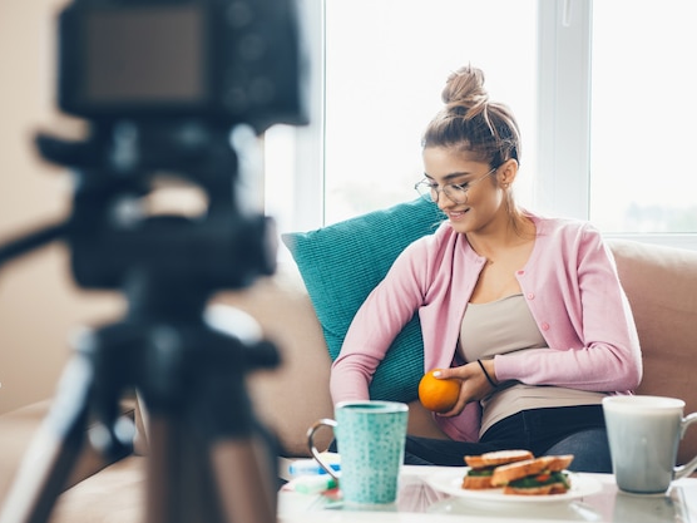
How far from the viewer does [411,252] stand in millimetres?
2147

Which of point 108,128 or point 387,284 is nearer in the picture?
point 108,128

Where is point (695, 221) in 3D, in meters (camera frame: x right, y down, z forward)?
(0.98, -0.11, 2.65)

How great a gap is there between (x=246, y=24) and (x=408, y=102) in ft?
8.02

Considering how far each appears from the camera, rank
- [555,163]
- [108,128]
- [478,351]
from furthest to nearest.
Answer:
1. [555,163]
2. [478,351]
3. [108,128]

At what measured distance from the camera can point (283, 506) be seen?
1.17 metres

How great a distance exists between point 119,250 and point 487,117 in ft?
5.56

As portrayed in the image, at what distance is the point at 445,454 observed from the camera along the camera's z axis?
1.77 m

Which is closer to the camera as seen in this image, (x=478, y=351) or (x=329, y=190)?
(x=478, y=351)

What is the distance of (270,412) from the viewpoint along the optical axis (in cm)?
211

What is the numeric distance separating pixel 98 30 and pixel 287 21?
73mm

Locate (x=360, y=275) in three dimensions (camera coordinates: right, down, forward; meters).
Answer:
(0.03, 0.03, 2.20)

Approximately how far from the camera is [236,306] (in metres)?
2.23

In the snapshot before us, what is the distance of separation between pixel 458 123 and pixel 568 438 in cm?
69

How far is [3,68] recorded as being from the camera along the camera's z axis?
8.89 ft

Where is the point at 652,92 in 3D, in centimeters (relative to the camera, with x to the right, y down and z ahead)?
(86, -48, 265)

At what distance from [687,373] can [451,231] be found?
610 mm

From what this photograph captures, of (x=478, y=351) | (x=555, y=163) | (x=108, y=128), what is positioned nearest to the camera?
(x=108, y=128)

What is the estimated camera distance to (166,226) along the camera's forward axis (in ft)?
1.27

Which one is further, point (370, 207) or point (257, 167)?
point (370, 207)

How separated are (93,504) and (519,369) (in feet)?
2.85

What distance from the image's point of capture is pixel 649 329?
213 centimetres

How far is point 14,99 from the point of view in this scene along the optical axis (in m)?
2.71
